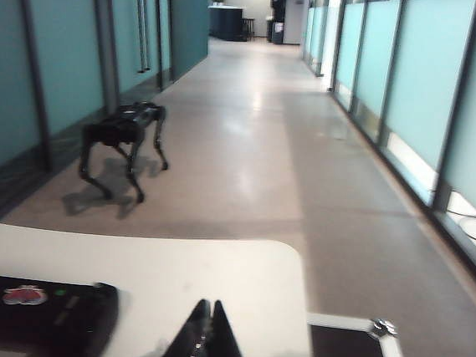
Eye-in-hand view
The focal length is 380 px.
| the remote control near (39, 313) forward offset from the jaw tips along the approach axis | 207 mm |
| the remote control near (39, 313) lateral offset from the jaws | 225 mm to the left |
| Wrist-cam up/down from the gripper's centerline toward the remote control near (39, 313) | Down |
